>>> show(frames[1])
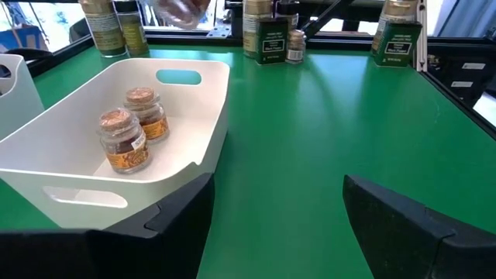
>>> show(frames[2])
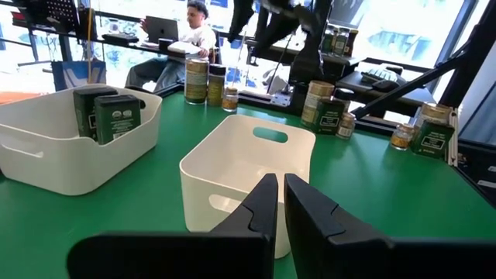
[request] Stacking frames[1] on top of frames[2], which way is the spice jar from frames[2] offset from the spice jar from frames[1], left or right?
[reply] right
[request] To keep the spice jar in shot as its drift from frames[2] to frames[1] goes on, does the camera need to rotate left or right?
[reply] left
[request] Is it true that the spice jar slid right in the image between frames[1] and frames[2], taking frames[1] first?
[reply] yes
